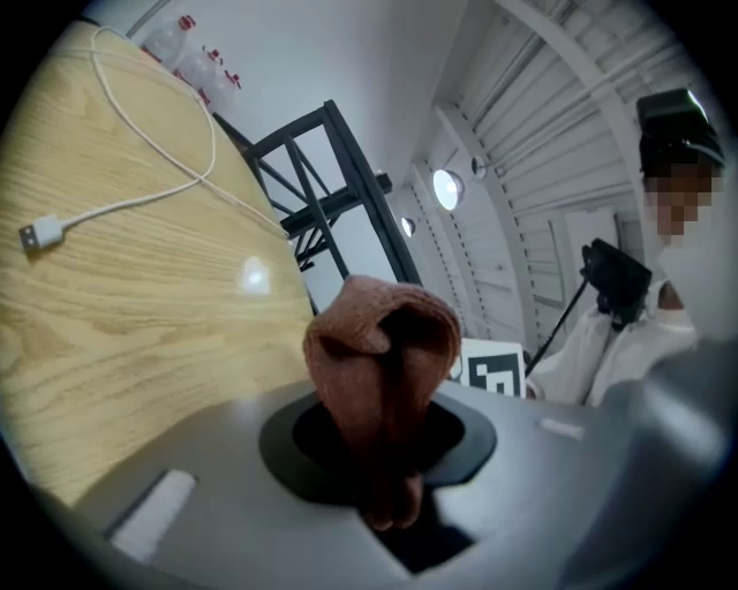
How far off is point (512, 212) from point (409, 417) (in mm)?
2665

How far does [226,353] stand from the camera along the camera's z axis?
0.121 meters

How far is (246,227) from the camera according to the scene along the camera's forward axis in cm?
21.2

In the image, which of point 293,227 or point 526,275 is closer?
point 293,227

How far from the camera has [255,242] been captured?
0.224 metres

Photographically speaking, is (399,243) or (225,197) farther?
(399,243)

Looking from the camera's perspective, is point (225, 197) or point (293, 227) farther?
point (293, 227)

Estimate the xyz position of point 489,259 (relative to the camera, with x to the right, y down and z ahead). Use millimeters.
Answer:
(2083, -503, 2700)

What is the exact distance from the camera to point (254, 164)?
0.542m

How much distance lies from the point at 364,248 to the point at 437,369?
3.505m

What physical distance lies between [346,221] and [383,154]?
1.387 metres

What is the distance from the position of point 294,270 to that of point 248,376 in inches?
8.63

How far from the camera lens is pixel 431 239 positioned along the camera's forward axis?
4.055m

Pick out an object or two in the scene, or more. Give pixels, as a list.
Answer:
- folded brown cloth (385, 356)

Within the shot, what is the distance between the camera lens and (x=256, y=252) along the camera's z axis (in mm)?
219

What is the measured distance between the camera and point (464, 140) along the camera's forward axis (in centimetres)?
161.5

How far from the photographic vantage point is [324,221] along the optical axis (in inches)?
22.49

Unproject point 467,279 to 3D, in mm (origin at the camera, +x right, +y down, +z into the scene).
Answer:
(2121, -201, 3527)
